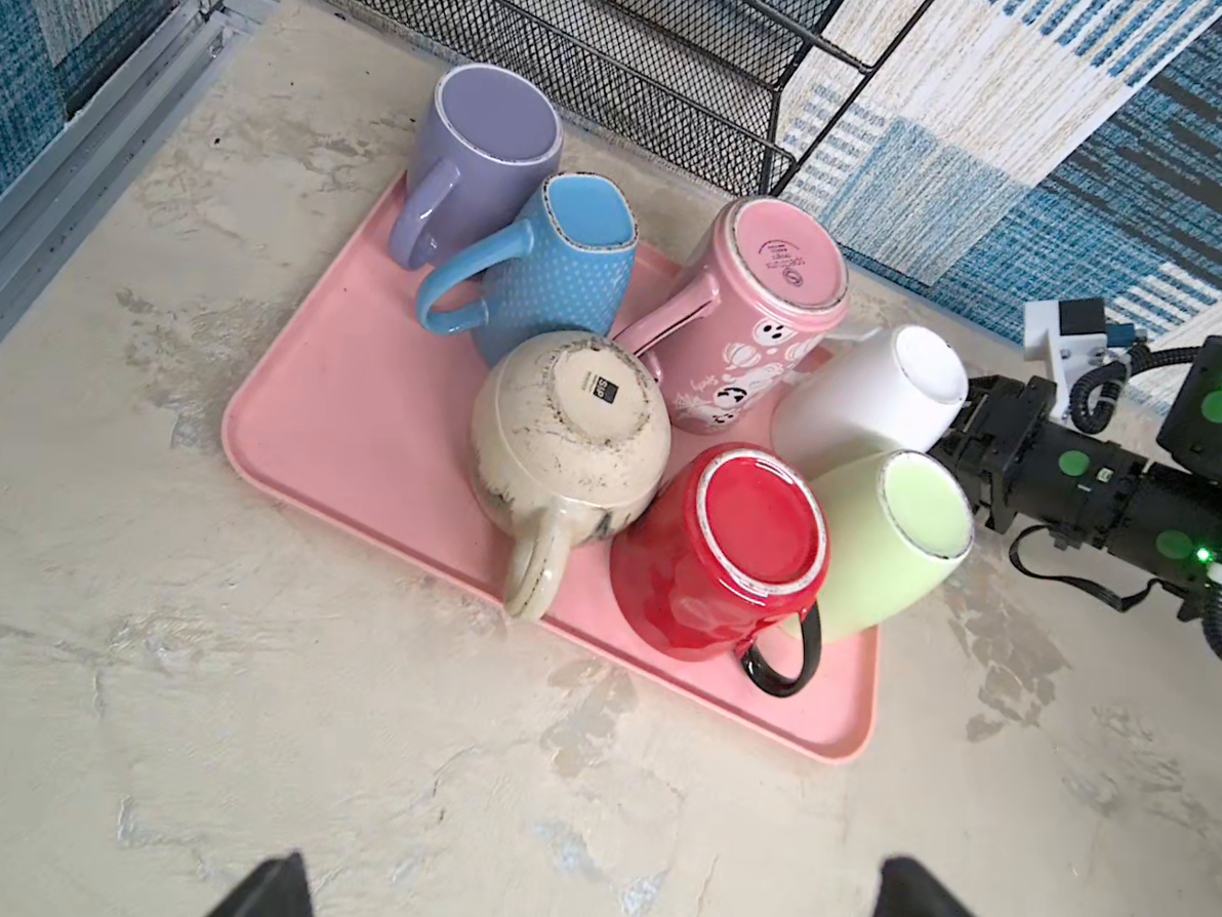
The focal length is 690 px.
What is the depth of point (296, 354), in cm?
37.7
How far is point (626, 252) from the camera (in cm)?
34.8
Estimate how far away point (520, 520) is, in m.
0.328
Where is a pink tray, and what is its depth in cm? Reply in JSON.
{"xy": [348, 411], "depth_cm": 37.2}
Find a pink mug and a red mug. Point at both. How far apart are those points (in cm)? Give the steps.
Pink mug: at (758, 300), depth ≈ 35.2 cm
Red mug: at (724, 556), depth ≈ 31.2 cm
Offset in the image plane ≈ 11.9 cm
Depth offset = 35.2 − 31.2 = 4.0 cm
Straight-line distance = √(offset in the image plane² + depth offset²) = √(11.9² + 4.0²) = 12.6 cm
